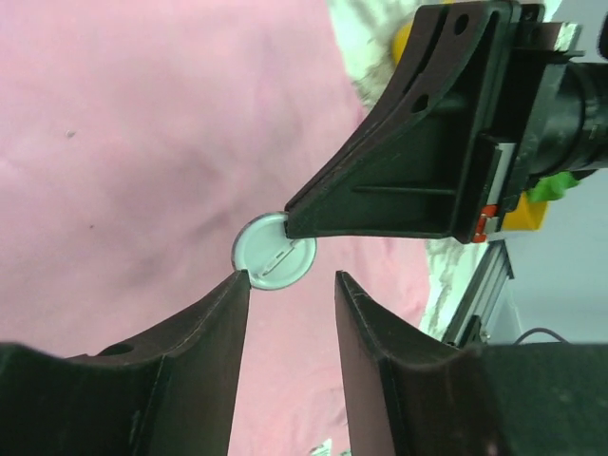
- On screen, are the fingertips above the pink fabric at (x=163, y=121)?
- No.
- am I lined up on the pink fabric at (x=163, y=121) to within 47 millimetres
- No.
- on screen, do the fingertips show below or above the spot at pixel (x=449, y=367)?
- Above.
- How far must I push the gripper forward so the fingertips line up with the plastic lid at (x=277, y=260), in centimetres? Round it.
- 3 centimetres.
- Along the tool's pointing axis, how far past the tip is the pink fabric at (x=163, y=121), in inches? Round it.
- 5 inches.
